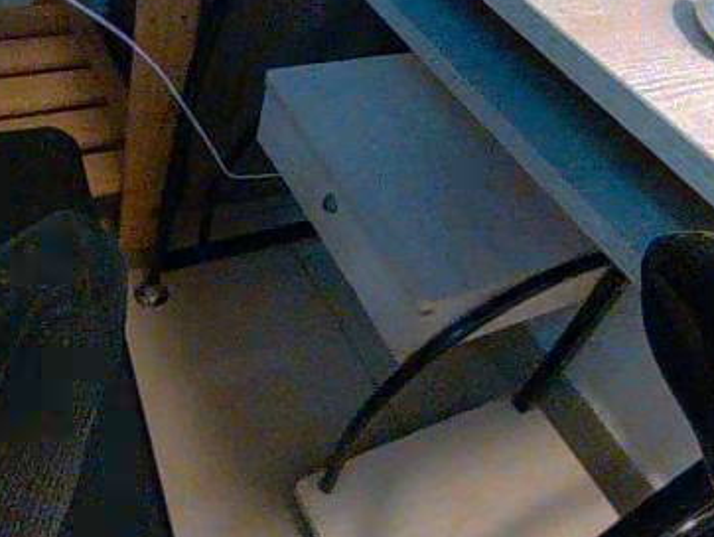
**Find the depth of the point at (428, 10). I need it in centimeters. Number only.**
38.3

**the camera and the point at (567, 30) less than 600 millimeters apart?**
yes

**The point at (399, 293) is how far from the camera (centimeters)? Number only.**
67.5

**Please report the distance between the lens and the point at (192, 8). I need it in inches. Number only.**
29.4

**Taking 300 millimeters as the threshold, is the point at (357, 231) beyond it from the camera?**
yes

